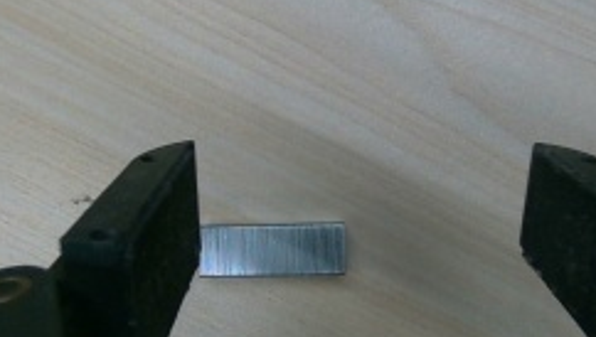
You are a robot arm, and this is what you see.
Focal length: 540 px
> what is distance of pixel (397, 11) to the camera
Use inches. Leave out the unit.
5.6
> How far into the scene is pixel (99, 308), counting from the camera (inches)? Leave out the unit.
2.6
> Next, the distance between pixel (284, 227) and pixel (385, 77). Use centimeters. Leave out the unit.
4.8
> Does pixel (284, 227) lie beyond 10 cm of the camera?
yes
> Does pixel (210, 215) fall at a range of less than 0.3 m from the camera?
yes
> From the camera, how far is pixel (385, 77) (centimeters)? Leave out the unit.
14.2
